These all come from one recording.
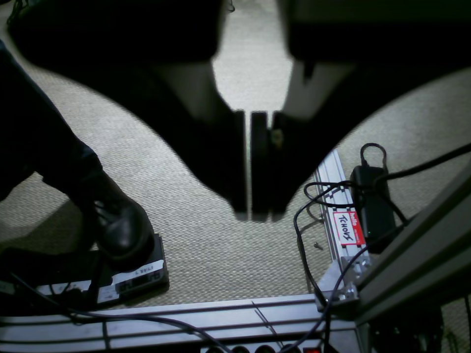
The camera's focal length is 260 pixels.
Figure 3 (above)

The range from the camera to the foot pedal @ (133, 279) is 51.7 centimetres.
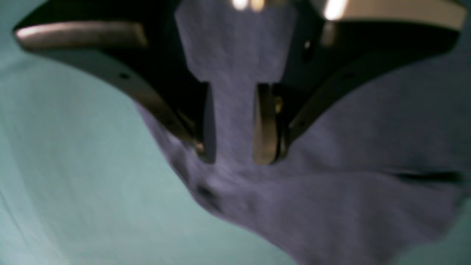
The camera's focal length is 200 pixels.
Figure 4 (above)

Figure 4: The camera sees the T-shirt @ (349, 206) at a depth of 19.2 centimetres.
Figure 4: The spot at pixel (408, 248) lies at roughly 19.5 centimetres from the camera.
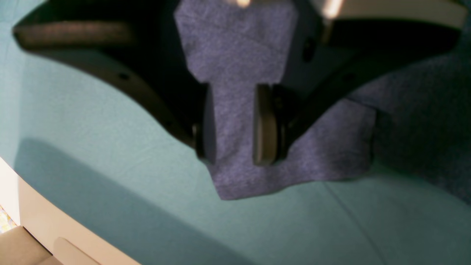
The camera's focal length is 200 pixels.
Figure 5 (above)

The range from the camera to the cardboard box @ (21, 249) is 34.2 centimetres.
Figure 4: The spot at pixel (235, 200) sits 20.1 centimetres from the camera.
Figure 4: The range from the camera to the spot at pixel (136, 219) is 22.3 centimetres.
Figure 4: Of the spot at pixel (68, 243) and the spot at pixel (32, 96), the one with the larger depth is the spot at pixel (68, 243).
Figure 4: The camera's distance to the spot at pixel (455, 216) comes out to 18.5 centimetres.
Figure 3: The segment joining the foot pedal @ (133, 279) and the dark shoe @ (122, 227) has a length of 10.7 centimetres.
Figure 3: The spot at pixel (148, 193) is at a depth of 69.5 centimetres.
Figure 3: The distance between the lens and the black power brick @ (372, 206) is 60.2 centimetres.
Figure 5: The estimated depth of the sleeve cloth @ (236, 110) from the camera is 20.3 centimetres.
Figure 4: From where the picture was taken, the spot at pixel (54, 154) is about 20.5 centimetres away.
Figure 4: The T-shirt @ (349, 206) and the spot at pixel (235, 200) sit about 11.1 centimetres from each other.
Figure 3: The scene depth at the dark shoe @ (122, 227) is 55.6 centimetres.
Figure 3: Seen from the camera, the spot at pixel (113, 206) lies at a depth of 58.5 centimetres.
